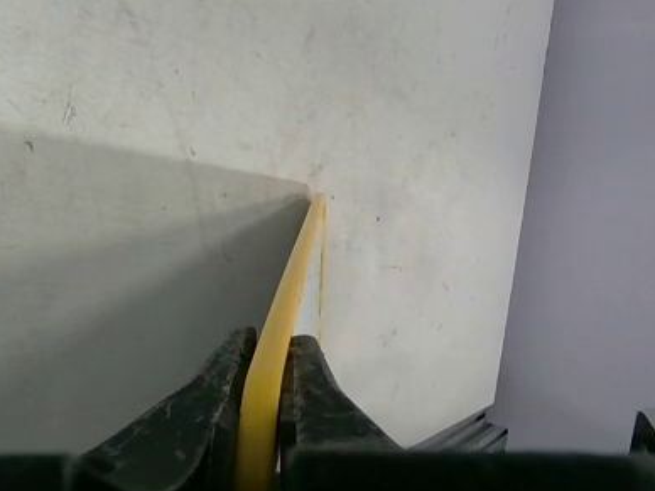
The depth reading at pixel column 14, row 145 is 21.3 cm.
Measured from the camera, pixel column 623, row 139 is 78.4 cm away.
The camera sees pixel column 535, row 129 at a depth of 82.9 cm.
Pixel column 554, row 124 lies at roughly 82.0 cm from the camera.
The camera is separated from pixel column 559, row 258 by 81.0 cm.
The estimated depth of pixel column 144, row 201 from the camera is 26.6 cm.
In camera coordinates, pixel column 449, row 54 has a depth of 53.0 cm.
